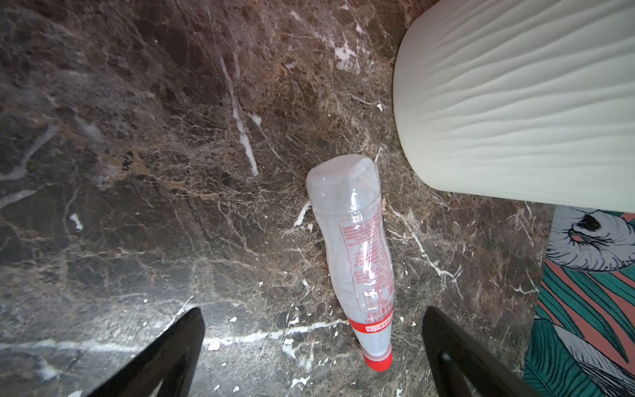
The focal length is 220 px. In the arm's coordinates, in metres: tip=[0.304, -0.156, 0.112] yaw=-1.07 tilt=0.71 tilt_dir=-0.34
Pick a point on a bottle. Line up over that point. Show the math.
Bottle: at (342, 182)
Spot straight below the gripper: (246, 258)
Error right in the picture ≈ 0.050 m
Error up in the picture ≈ 0.056 m
Picture right, in the arm's axes = (cos(yaw), sin(yaw)) = (cos(-1.07), sin(-1.07)) = (0.480, -0.877)
Picture up, in the arm's axes = (-sin(yaw), cos(yaw)) = (0.877, 0.480)
Move = error right * picture right + error up * picture up = 0.050 * (0.480, -0.877) + 0.056 * (0.877, 0.480) = (0.073, -0.017) m
New position = tip + move = (0.304, -0.156) + (0.073, -0.017) = (0.377, -0.173) m
Distance to move = sqrt(0.073^2 + (-0.017)^2) = 0.075 m
Lined up before moving (within 0.02 m)? 0.075 >= 0.02, so no
